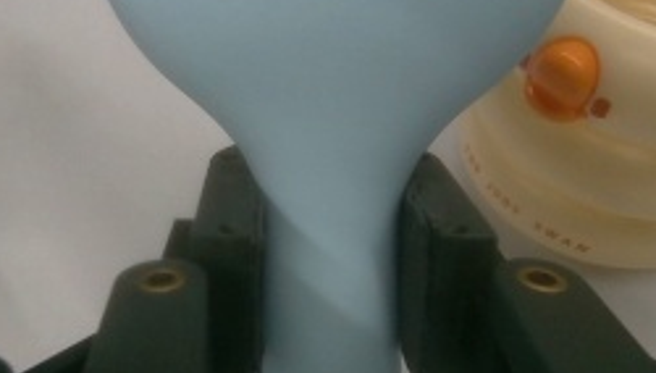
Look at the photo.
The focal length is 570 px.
Judging by eye, the hairbrush at pixel 331,72 is 7.9 cm from the camera.
Judging by eye, the surface at 101,221 is 22.9 cm from the camera.
Judging by eye, the surface at 507,224 is 21.8 cm from the camera.
Judging by eye, the surface at 27,93 is 27.1 cm from the camera.
Judging by eye, the surface at 568,24 is 14.2 cm from the camera.
